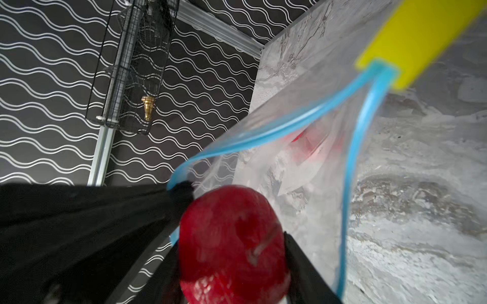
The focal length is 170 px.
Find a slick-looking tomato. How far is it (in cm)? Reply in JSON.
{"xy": [232, 242], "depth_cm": 7.1}
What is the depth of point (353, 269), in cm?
21.2
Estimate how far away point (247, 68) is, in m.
0.640
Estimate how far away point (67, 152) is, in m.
0.447
